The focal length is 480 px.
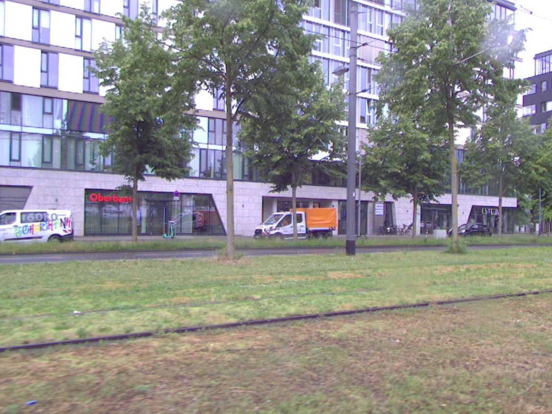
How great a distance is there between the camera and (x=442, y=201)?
56109 millimetres

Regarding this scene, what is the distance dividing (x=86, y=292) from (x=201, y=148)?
34.7 metres

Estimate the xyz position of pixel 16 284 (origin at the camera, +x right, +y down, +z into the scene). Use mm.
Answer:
(-4722, 1347, 8758)

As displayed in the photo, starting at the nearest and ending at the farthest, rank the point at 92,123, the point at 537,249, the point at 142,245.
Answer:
the point at 537,249 → the point at 142,245 → the point at 92,123

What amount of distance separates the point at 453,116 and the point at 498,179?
20.8 meters

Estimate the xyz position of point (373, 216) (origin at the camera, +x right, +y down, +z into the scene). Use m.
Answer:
(10.00, 0.94, 49.54)

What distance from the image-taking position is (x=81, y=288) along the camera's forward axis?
8.43 m

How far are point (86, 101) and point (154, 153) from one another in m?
15.1

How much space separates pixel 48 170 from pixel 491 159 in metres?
35.8

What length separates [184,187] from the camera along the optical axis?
40112mm

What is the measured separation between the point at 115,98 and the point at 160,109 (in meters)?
7.46

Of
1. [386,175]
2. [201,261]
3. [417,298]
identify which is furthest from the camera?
[386,175]

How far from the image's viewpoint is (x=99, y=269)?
11383 millimetres

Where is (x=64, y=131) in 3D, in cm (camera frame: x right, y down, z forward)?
(-1566, -539, 3571)

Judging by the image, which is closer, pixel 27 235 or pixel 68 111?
pixel 27 235

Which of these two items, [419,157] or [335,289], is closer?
[335,289]

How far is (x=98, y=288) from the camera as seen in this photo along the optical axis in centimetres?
856

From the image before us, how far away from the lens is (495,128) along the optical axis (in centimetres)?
3993

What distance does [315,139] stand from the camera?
28.3 metres

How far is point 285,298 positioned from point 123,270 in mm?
5239

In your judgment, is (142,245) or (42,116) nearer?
(142,245)

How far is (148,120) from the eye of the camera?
23925 mm

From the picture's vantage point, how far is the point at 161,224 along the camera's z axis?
39252 mm
